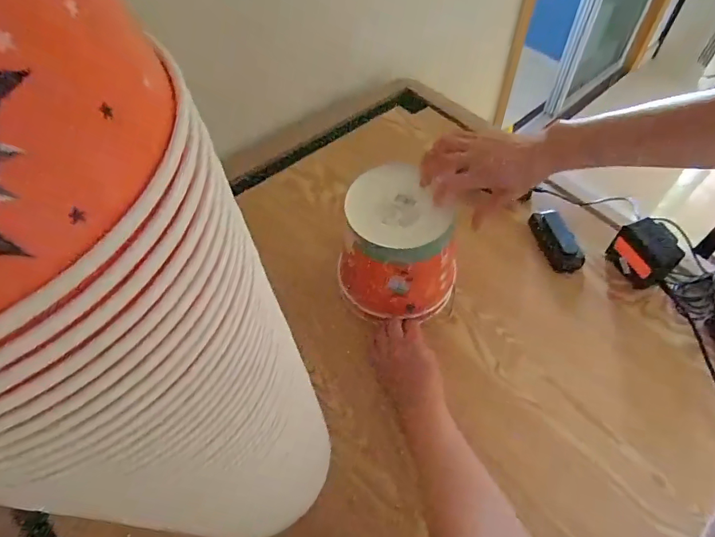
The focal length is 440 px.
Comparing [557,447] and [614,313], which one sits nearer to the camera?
[557,447]

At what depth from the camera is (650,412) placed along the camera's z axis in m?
0.51

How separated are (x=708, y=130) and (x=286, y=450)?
20.08 inches

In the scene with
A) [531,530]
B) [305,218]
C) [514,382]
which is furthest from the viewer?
[305,218]

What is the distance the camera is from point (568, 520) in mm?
468

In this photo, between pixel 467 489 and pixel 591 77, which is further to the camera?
pixel 591 77

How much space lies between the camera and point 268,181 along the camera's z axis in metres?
0.73

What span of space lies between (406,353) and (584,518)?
0.893 ft

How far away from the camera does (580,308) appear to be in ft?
1.96

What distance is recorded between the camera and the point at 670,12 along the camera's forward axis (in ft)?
6.72

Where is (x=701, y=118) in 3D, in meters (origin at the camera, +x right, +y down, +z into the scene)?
(0.326, -0.142, 0.385)

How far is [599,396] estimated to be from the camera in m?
0.53

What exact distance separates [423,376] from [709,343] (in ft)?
1.28

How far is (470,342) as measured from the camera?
1.875ft

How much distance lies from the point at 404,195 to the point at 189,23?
0.43m

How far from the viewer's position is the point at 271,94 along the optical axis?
0.77 metres

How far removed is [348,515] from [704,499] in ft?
1.29

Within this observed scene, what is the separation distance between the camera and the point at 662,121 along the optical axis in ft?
1.32

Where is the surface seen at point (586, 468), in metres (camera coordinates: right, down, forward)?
(0.270, 0.235, 0.491)

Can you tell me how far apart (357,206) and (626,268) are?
405mm

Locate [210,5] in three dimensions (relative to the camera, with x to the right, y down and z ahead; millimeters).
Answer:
(-207, -374, 643)

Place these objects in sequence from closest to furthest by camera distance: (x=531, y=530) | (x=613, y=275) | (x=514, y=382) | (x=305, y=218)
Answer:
(x=531, y=530) < (x=514, y=382) < (x=613, y=275) < (x=305, y=218)

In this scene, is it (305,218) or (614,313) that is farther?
(305,218)
